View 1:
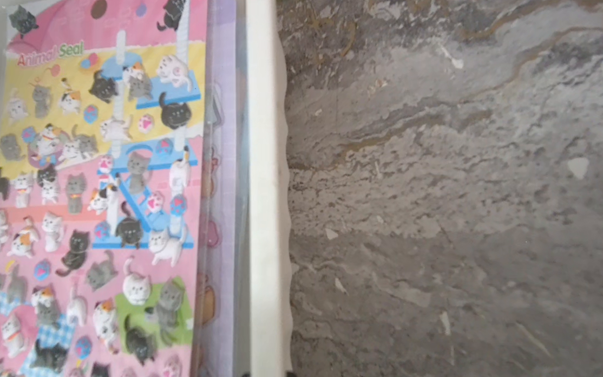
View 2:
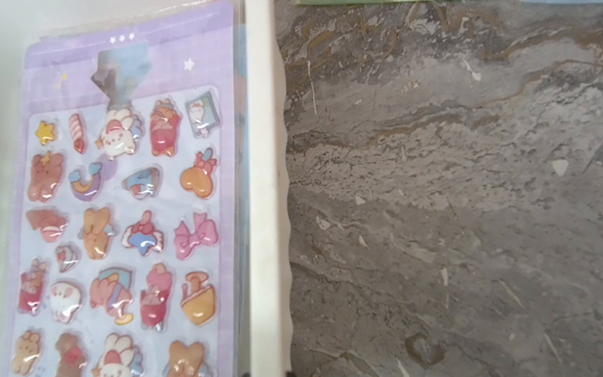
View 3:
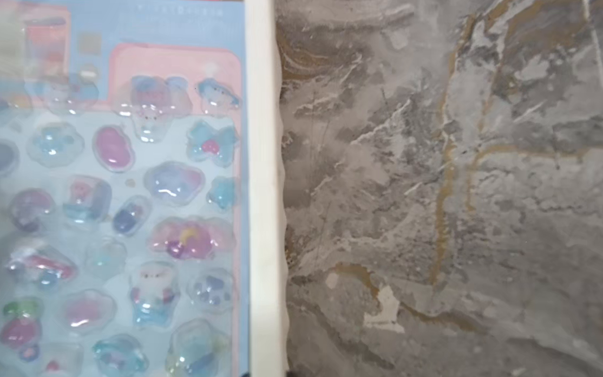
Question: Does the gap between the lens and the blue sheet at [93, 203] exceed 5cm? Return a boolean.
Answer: true

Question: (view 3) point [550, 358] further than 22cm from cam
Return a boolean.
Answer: false

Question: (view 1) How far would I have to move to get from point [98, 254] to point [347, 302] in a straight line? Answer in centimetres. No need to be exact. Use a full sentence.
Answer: The 3D distance between point [98, 254] and point [347, 302] comes to 9cm.

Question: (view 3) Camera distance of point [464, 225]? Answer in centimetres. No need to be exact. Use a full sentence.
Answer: Measured from the camera, point [464, 225] is 12cm away.

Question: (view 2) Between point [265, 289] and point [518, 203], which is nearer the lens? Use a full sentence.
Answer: Weighing point [518, 203] against point [265, 289] for camera distance, the nearer is point [265, 289].

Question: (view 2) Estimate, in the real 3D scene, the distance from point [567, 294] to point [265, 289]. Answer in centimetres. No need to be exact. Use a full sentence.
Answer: distance from point [567, 294] to point [265, 289] is roughly 13cm

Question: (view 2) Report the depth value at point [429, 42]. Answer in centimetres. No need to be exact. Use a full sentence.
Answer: Relative to the camera, point [429, 42] sits at a depth of 17cm.

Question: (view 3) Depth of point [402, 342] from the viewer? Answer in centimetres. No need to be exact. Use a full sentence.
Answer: From the lens, point [402, 342] is about 12cm away.

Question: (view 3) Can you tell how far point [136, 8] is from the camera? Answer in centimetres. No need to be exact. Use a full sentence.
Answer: The scene depth at point [136, 8] is 12cm.

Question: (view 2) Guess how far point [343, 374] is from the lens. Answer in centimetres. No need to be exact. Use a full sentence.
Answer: Point [343, 374] is at a depth of 16cm.

